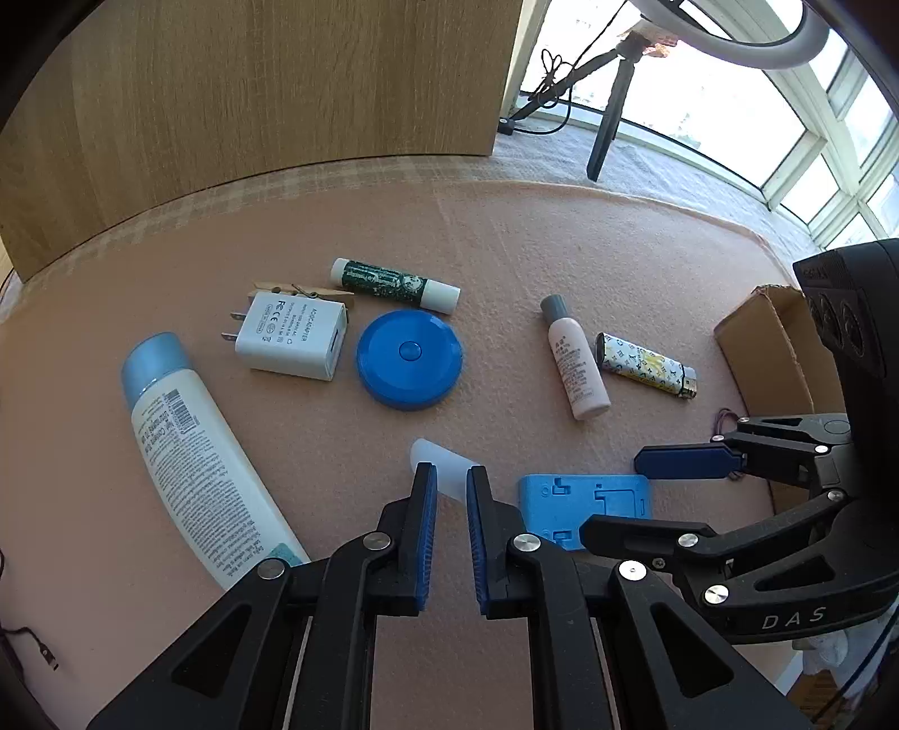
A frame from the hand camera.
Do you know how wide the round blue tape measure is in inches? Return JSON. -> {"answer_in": 1.9}
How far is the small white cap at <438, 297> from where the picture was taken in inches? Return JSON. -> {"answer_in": 6.9}
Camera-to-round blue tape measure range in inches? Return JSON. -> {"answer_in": 6.3}
